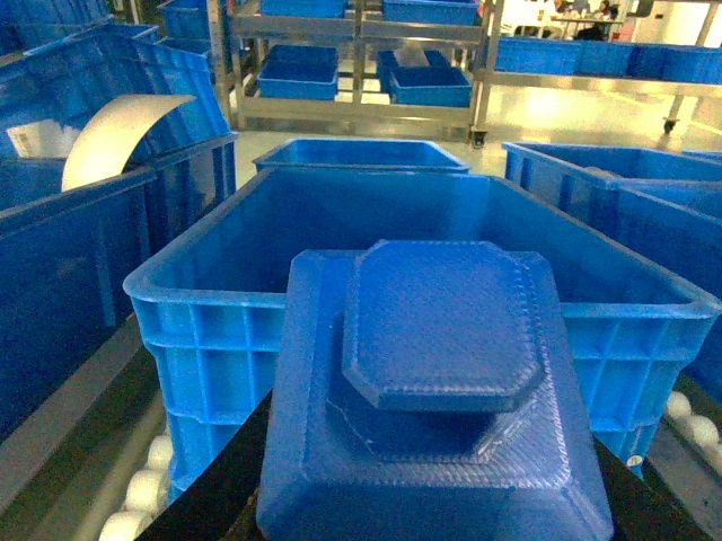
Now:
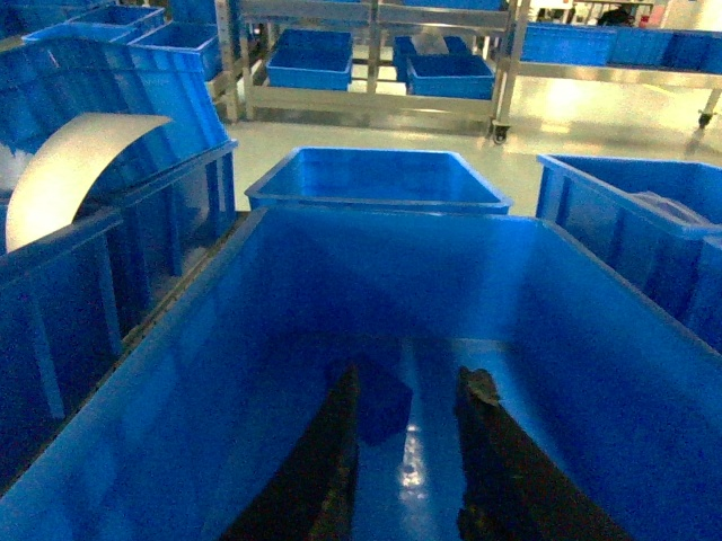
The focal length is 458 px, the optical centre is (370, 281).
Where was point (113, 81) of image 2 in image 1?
[143, 72]
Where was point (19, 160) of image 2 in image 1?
[67, 135]
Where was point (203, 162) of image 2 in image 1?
[212, 146]
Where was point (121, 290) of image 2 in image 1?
[152, 238]
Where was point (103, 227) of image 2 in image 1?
[142, 179]
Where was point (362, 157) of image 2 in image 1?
[349, 146]
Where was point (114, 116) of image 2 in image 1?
[149, 95]
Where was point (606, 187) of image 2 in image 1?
[554, 160]
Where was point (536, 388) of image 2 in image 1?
hidden
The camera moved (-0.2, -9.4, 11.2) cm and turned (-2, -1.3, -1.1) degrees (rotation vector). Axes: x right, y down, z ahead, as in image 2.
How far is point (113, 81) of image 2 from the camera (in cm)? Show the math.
Same point in image 1: (143, 72)
Lens distortion: small
With the camera's turn undone = (143, 72) rotated by (2, 1.3, 1.1) degrees = (156, 50)
Disparity in x = 156 - 113 = 43 px
Pixels from centre = 156 - 370 = -214 px
Depth = (focal length * move right - pixels from centre * move ahead) / disparity = (458 * (-0.2) - (-214) * 11.2) / 43 = (-91.6 - (-2396.8)) / 43 = 2305.2 / 43 = 53.6 cm
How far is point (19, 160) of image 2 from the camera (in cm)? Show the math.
Same point in image 1: (67, 135)
Lens distortion: small
With the camera's turn undone = (67, 135) rotated by (2, 1.3, 1.1) degrees = (81, 114)
Disparity in x = 81 - 19 = 62 px
Pixels from centre = 81 - 370 = -289 px
Depth = (focal length * move right - pixels from centre * move ahead) / disparity = (458 * (-0.2) - (-289) * 11.2) / 62 = (-91.6 - (-3236.8)) / 62 = 3145.2 / 62 = 50.7 cm
